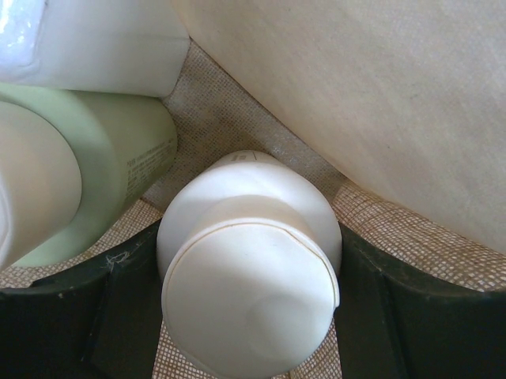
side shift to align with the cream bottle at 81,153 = Left: 5.3cm.
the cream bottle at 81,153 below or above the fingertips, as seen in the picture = Above.
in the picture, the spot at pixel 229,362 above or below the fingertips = Below.
